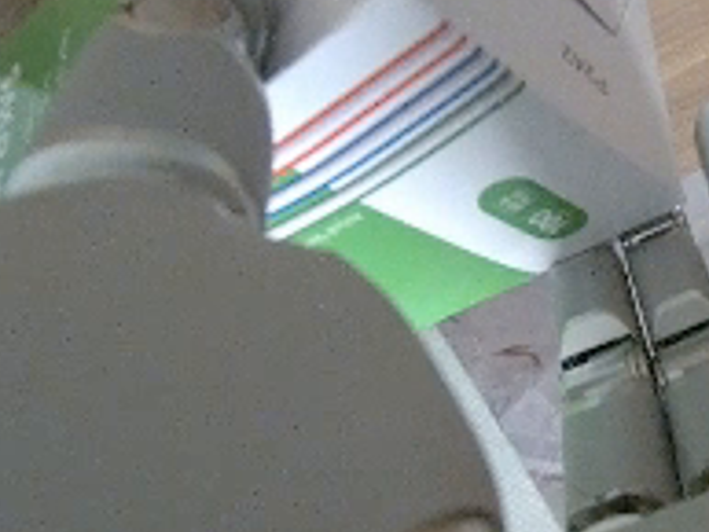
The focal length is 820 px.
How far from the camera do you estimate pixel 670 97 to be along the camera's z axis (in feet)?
1.470

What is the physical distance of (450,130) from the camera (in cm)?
11.7

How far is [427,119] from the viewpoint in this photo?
0.116 meters

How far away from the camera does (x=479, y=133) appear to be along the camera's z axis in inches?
4.63

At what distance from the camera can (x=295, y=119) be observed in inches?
4.63

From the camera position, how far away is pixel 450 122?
116 millimetres

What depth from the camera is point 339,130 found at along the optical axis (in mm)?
118

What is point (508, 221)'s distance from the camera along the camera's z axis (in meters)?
0.133

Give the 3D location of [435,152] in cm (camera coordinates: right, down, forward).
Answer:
(1.2, -1.5, 12.1)

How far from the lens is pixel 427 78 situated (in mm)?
110
